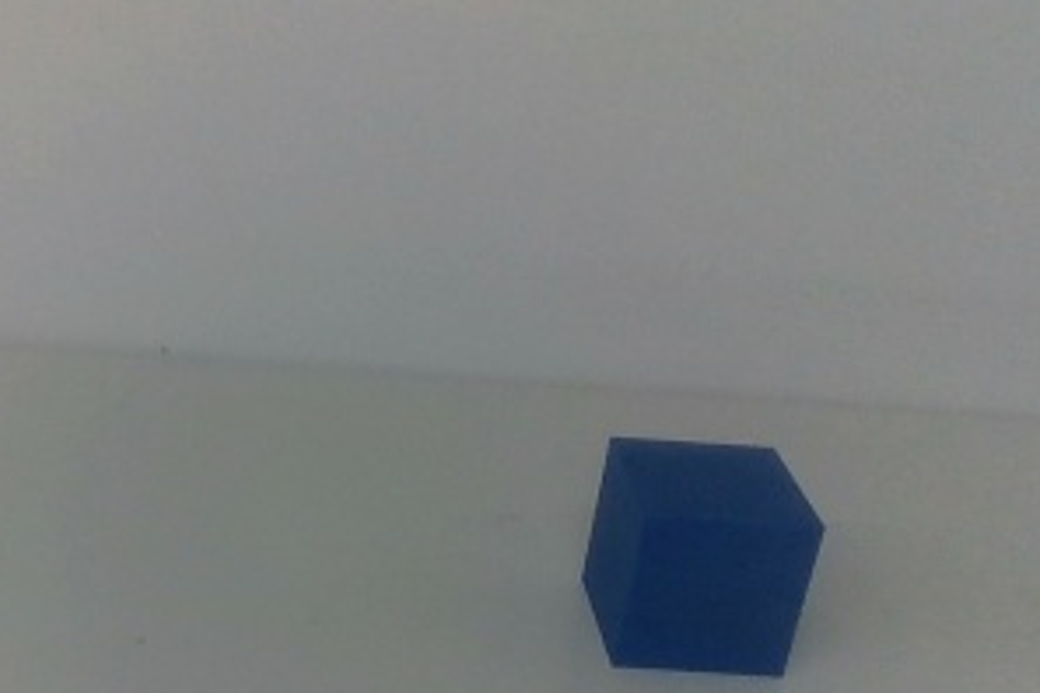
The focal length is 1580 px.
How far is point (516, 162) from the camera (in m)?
0.611
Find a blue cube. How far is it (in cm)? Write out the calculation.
Location: (705, 523)
Edges: (590, 550), (814, 564)
Span in pixels = √((814 - 590)² + (564 - 550)²) = 224 px
True span ≈ 6.6 cm
Depth = focal length × true span / span in pixels = 1580 × 6.6 / 224 = 46.6 cm
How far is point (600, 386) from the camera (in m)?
0.656
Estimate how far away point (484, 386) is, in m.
0.650
